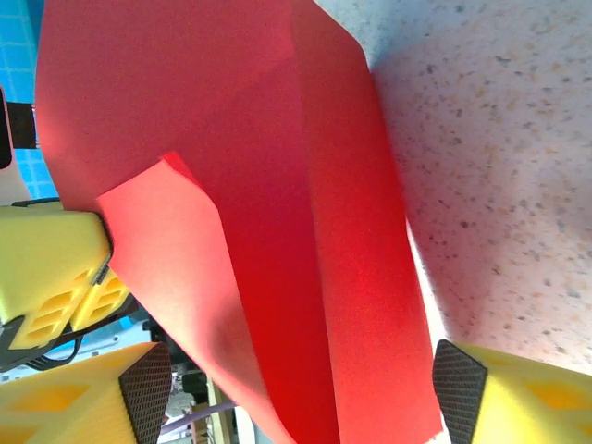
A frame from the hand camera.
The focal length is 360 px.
From the viewpoint of this photo, pixel <511, 126> is 13.3 cm away.
In camera coordinates, pixel <492, 326> has a depth of 15.1 cm.
Pixel <217, 326> lies at roughly 11.6 cm from the camera.
Comparing how far pixel <485, 179> and pixel <563, 285> are from the camera, the nearer is pixel <563, 285>.
The depth of pixel <575, 267> is 11.7 cm.
A straight line from pixel <485, 179> to pixel <511, 126> would be 2.3 cm long.
As the crow flies, pixel <530, 337> to pixel <492, 326> is 1.7 cm.
The distance of pixel <217, 326> from pixel <575, 267> is about 11.8 cm.
